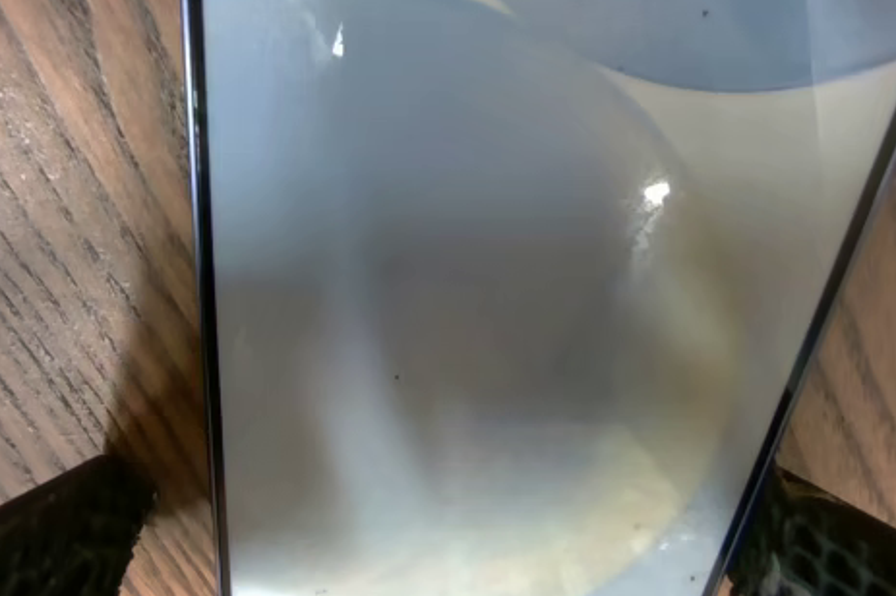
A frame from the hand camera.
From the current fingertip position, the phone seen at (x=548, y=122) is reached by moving 1 cm to the right, 6 cm up and 0 cm forward.
